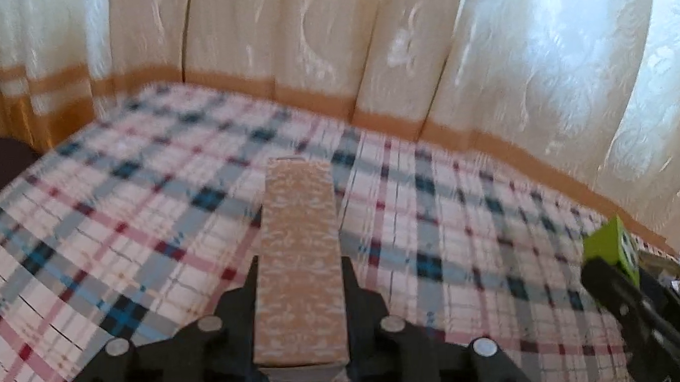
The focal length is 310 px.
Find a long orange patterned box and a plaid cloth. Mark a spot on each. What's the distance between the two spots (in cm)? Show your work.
Long orange patterned box: pixel (299, 331), depth: about 7.7 cm
Plaid cloth: pixel (128, 229), depth: about 18.3 cm
Offset across the image: about 11.5 cm
Depth offset = 18.3 - 7.7 = 10.6 cm
Total distance = sqrt(offset across the image^2 + depth offset^2) = sqrt(11.5^2 + 10.6^2) = 15.6 cm
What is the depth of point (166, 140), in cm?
27.3
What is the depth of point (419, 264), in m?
0.201
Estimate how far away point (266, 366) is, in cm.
7.1
